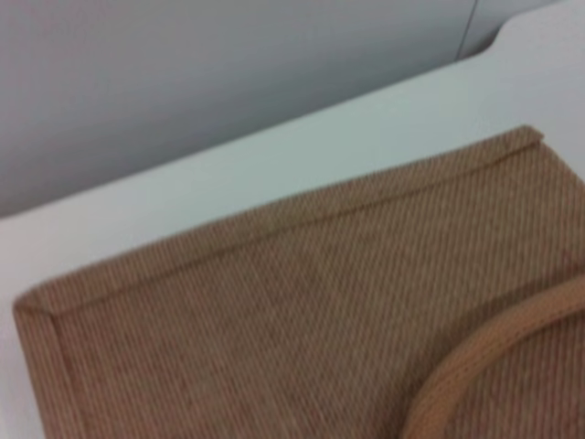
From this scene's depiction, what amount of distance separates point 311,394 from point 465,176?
13.4 centimetres

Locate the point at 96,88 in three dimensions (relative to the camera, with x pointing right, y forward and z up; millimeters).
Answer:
(-96, 285, 68)

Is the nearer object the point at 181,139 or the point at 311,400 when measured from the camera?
the point at 311,400

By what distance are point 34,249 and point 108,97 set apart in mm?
88

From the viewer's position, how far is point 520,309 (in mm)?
229

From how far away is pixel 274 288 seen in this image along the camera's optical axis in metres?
0.237

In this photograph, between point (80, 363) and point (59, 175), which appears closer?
point (80, 363)

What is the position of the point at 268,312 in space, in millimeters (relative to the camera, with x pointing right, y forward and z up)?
(-8, 231, -38)

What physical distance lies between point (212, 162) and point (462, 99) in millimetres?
156

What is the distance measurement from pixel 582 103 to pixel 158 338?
0.283 metres

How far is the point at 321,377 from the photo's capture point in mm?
216

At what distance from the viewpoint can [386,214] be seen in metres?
0.260

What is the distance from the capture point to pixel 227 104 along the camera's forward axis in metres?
0.335

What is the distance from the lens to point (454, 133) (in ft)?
1.037

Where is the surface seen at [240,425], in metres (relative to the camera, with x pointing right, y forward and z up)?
(-0.017, 0.205, -0.074)

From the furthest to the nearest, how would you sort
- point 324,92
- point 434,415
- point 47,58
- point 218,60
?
1. point 324,92
2. point 218,60
3. point 47,58
4. point 434,415

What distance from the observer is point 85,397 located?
209 millimetres

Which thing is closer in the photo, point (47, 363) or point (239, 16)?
point (47, 363)

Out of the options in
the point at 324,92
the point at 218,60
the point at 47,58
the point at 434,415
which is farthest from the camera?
the point at 324,92

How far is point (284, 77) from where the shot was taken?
342 mm

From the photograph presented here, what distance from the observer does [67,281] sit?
22.7cm

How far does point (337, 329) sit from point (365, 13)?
204 millimetres

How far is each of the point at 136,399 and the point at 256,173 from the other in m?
0.129
